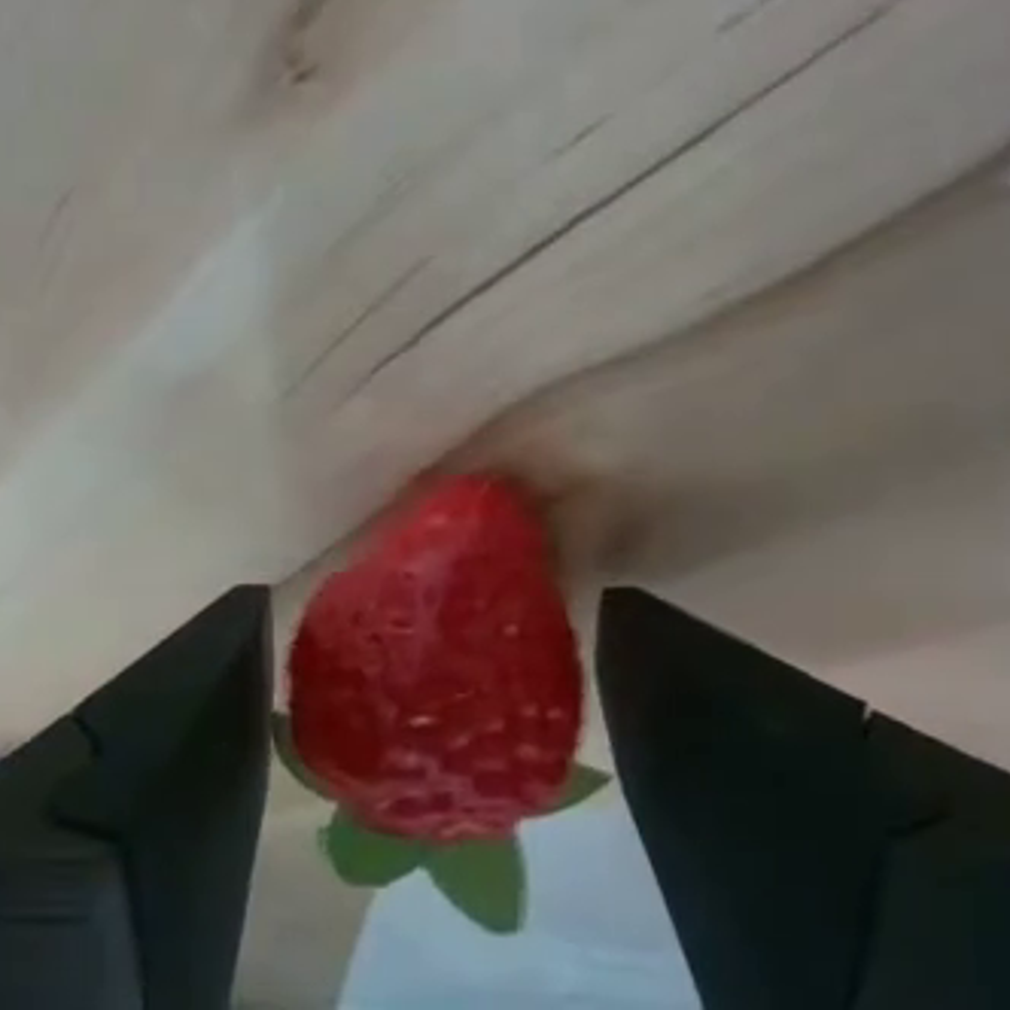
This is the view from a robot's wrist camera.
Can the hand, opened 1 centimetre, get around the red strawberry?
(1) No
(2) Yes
1

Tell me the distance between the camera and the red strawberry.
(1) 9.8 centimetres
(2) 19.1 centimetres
1

